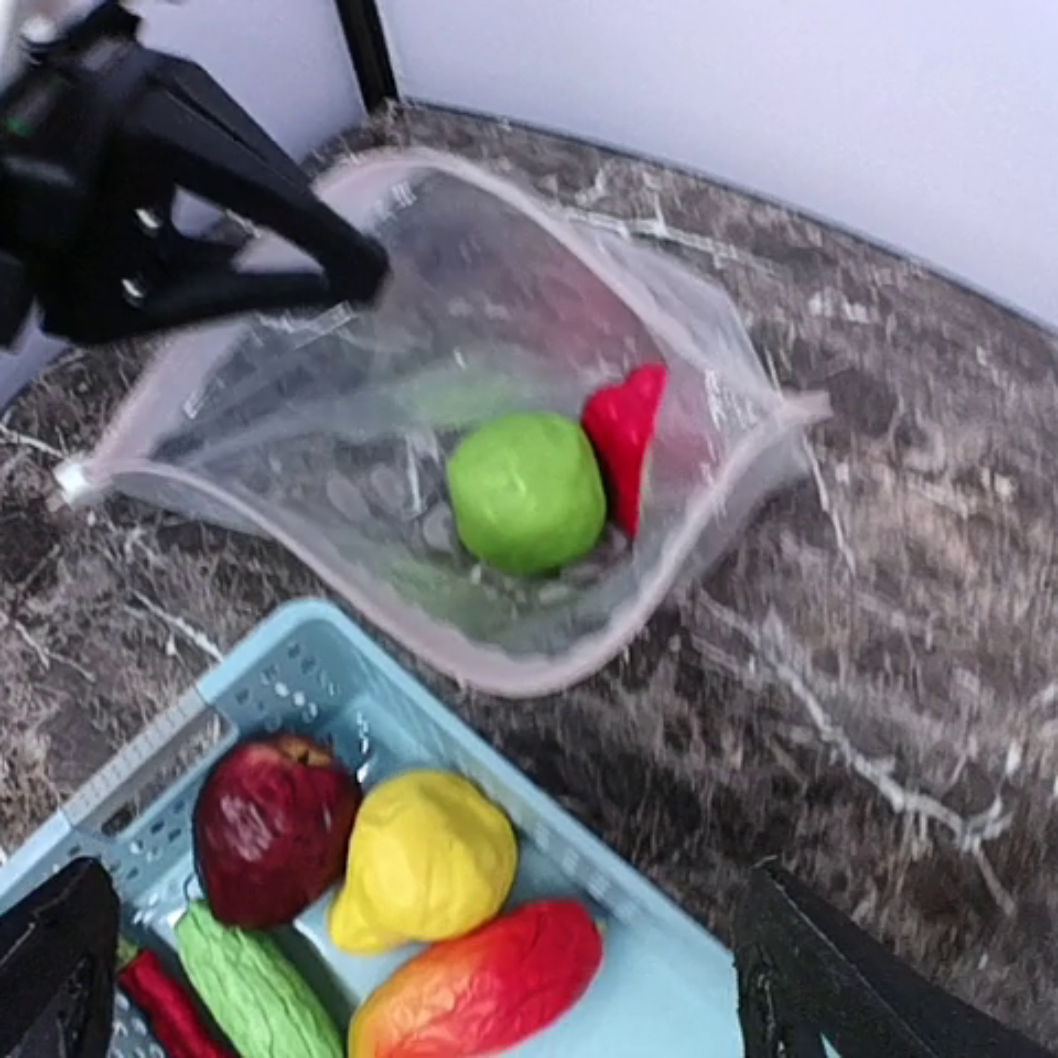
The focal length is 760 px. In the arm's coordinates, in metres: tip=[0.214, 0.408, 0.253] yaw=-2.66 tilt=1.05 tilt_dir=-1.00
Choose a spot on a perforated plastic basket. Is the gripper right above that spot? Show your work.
Perforated plastic basket: at (305, 673)
Going straight down, the gripper lands at: (512, 955)
Offset right in the image ≈ -0.085 m
Offset up in the image ≈ 0.121 m
Image right, in the arm's axes = (cos(yaw), sin(yaw)) = (cos(-2.66), sin(-2.66)) = (-0.886, -0.463)
Image up, in the arm's axes = (-sin(yaw), cos(yaw)) = (0.463, -0.886)
Move = offset right × image right + offset up × image up = -0.085 × (-0.886, -0.463) + 0.121 × (0.463, -0.886) = (0.131, -0.068) m
Target = tip + move = (0.214, 0.408) + (0.131, -0.068) = (0.345, 0.340) m
Length of the move = √(0.131² + (-0.068)²) = 0.148 m
Lined up (within 0.02 m)? 0.148 ≥ 0.02, so no
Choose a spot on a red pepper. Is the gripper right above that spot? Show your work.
Red pepper: at (177, 1026)
Going straight down, the gripper lands at: (512, 955)
Offset right in the image ≈ -0.147 m
Offset up in the image ≈ -0.037 m
Image right, in the arm's axes = (cos(yaw), sin(yaw)) = (cos(-2.66), sin(-2.66)) = (-0.886, -0.463)
Image up, in the arm's axes = (-sin(yaw), cos(yaw)) = (0.463, -0.886)
Move = offset right × image right + offset up × image up = -0.147 × (-0.886, -0.463) + (-0.037) × (0.463, -0.886) = (0.113, 0.101) m
Target = tip + move = (0.214, 0.408) + (0.113, 0.101) = (0.327, 0.509) m
Length of the move = √(0.113² + 0.101²) = 0.152 m
Lined up (within 0.02 m)? 0.152 ≥ 0.02, so no
